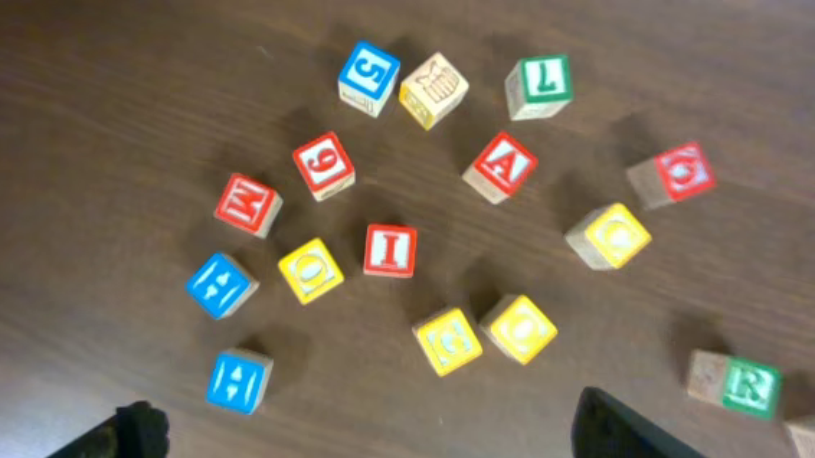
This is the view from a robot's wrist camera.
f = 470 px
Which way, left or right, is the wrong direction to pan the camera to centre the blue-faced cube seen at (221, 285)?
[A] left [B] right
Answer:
[B] right
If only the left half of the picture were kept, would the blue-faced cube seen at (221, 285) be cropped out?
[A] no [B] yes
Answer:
[A] no
